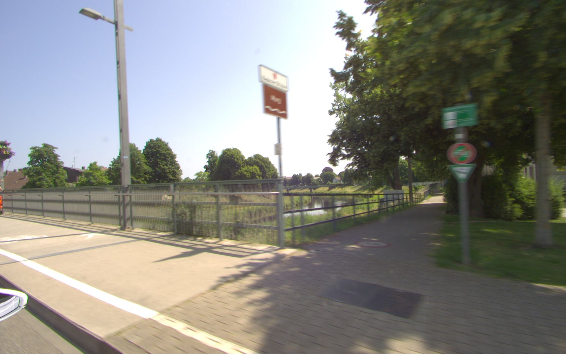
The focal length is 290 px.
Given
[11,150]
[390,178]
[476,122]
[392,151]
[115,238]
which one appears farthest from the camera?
[390,178]

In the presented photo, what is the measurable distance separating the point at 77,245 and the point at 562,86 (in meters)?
10.0

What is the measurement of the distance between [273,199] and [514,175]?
1790cm

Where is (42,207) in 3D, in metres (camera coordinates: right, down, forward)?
(-11.02, 1.11, 13.24)

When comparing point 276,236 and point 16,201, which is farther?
point 276,236

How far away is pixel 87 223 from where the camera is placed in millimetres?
10607

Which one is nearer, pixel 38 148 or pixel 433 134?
pixel 433 134

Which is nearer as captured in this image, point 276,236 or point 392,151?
point 392,151

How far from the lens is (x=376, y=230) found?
318 inches

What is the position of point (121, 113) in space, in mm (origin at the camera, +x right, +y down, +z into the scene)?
(-4955, -2036, 8850)

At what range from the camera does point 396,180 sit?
34.3 m

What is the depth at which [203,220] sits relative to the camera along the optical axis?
6.77m

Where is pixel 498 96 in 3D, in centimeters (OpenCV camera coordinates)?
(328, -125, 441)

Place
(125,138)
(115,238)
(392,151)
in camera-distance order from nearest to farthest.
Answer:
(115,238) → (125,138) → (392,151)

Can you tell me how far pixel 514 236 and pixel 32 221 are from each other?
55.2ft

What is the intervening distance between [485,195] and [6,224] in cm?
2089

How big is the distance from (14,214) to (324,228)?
16.7 metres

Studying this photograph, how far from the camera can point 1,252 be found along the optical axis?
6.27 m

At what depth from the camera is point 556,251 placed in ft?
17.5

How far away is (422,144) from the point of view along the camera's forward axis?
1194 centimetres

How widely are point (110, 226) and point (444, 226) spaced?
10767mm

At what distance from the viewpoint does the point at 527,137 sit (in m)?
11.2

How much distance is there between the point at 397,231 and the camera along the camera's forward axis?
26.2ft
